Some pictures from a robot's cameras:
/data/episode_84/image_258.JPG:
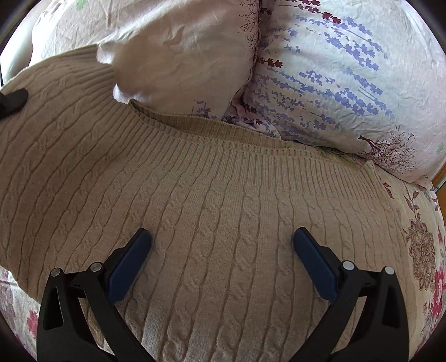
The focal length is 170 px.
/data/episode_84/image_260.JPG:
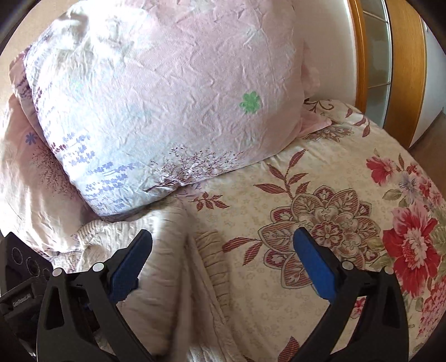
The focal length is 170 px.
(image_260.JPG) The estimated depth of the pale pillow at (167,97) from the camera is 5.3 inches.
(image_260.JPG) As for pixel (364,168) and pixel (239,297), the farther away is pixel (364,168).
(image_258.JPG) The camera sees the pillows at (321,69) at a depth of 4.8 inches.
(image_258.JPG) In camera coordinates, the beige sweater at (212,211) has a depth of 4.5 inches.
